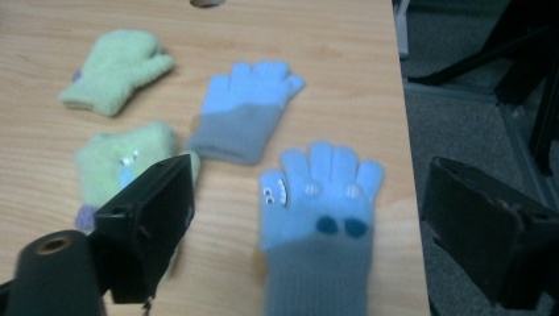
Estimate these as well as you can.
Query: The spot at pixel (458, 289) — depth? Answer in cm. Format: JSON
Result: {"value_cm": 74.7}
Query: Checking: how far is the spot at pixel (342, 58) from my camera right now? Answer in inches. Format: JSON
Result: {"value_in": 12.2}
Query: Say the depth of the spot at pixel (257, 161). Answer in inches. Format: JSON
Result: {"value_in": 8.9}
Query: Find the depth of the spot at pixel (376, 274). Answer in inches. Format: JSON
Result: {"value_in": 6.9}
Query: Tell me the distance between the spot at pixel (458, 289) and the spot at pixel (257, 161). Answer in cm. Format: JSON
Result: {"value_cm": 79.1}
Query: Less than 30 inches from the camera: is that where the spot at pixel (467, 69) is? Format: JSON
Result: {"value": false}
